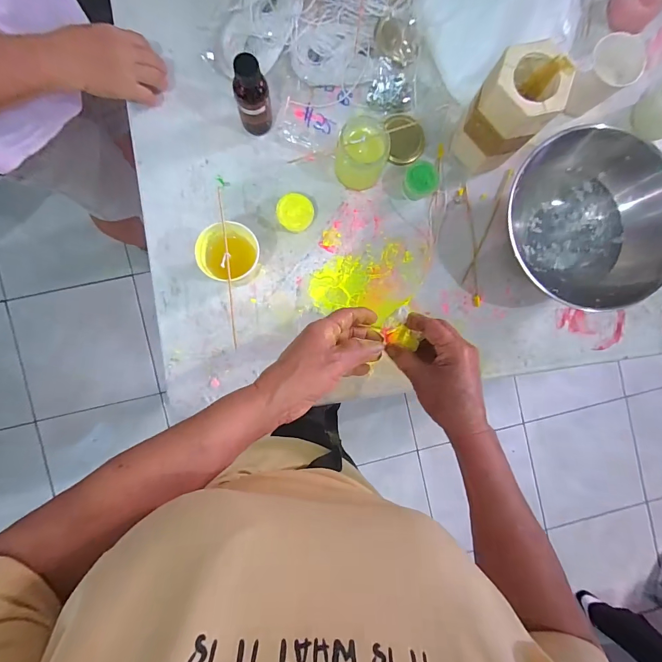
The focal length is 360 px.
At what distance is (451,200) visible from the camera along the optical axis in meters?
0.545

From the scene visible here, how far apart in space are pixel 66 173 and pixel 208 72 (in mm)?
286

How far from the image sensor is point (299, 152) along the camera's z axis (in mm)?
529

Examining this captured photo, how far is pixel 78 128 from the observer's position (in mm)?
556

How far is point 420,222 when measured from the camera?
1.773 ft

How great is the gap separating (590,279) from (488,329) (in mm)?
158

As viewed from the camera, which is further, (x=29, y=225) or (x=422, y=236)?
(x=29, y=225)

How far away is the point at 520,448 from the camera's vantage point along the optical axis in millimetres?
1254

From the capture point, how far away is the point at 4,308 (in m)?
1.181

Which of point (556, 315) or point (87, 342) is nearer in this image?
point (556, 315)

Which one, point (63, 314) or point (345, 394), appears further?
point (63, 314)

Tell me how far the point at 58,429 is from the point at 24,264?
21.84 inches

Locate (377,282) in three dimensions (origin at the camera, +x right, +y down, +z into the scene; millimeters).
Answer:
(71, -73, 541)

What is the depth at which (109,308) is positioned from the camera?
3.986 ft

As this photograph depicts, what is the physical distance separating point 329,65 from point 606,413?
1.438 meters

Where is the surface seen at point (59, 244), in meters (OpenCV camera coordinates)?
(-0.929, -0.298, 1.265)

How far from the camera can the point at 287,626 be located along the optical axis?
17.8 cm

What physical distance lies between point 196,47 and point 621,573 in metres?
1.989

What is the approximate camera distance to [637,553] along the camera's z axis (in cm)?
127.0

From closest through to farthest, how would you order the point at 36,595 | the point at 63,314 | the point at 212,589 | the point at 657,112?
the point at 212,589 → the point at 36,595 → the point at 657,112 → the point at 63,314

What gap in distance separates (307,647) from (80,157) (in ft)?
2.322

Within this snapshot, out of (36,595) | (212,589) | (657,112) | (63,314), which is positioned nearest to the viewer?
(212,589)

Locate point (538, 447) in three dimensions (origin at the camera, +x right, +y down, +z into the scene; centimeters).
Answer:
(81.8, 45.9, 137.5)
